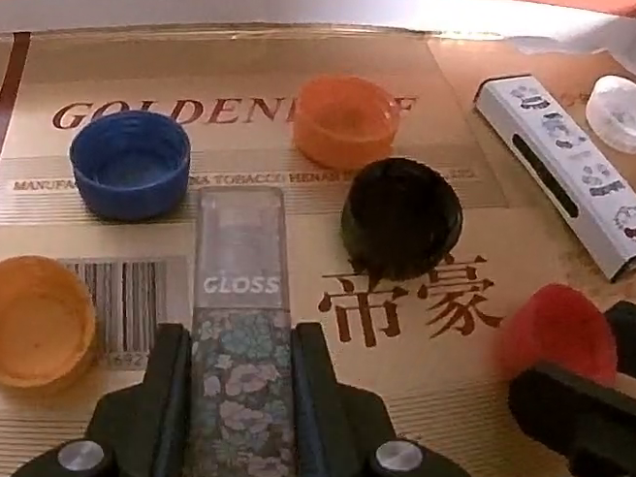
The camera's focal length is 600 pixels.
If a tool must reach the orange cap at (26, 317) from the side facing the blue cap at (134, 155), is that right or left, from the camera's view? -> right
Trimming a strip off just one side edge, which side, left or right, would you crop to cut out the black cap at (403, 207) but keep the orange cap at (26, 317)? -> right
From the camera's view, would pushing the black cap at (403, 207) on its left side make it slide toward the blue cap at (134, 155)? -> no
A graduated filter darkens the photo progressively toward its bottom edge. Which of the black cap at (403, 207) or the orange cap at (26, 317) gets darkened more? -> the orange cap
Which is safer from a crop that removes the top part of the photo, the orange cap at (26, 317) or the black cap at (403, 207)? -> the orange cap
